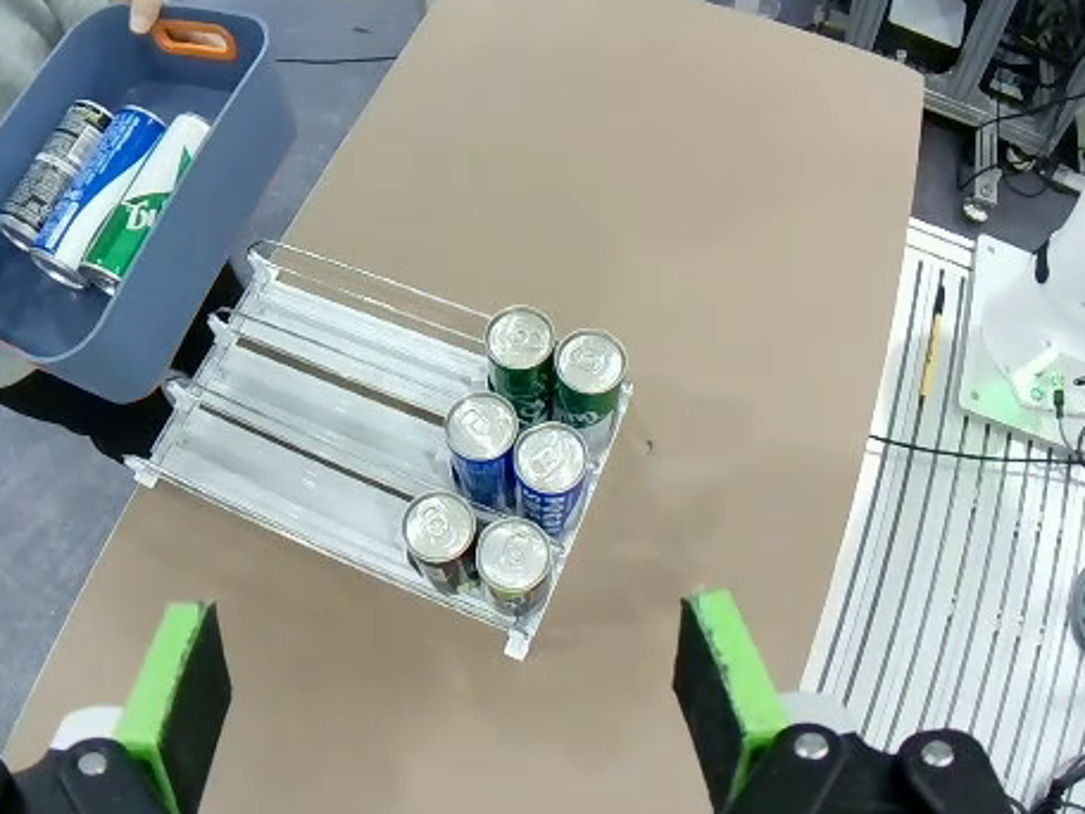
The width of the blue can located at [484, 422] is 0.041 meters.
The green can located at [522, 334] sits 0.620 meters from the camera.
